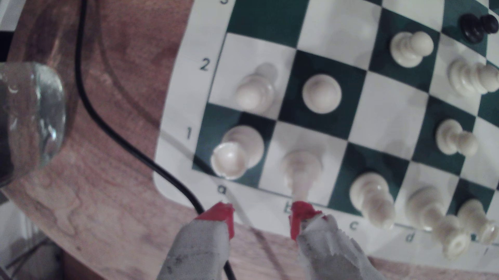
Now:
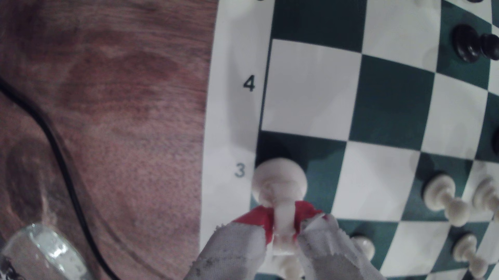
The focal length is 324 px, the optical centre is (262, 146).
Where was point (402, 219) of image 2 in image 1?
[370, 69]
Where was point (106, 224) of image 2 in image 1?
[100, 55]
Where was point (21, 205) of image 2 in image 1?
[32, 56]
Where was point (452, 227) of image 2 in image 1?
[430, 101]
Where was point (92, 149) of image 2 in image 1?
out of view
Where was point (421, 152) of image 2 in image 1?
[382, 8]
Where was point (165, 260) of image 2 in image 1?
[139, 90]
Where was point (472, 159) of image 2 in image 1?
[439, 31]
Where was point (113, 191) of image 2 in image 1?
[118, 22]
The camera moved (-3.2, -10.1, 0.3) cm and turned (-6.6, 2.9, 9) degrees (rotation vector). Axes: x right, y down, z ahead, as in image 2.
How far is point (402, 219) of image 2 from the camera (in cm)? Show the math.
Same point in image 1: (370, 69)
Lens distortion: too large to triangulate
Estimated depth ≈ 14.4 cm
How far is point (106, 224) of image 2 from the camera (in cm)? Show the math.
Same point in image 1: (100, 55)
Lens distortion: too large to triangulate
Estimated depth ≈ 15.2 cm
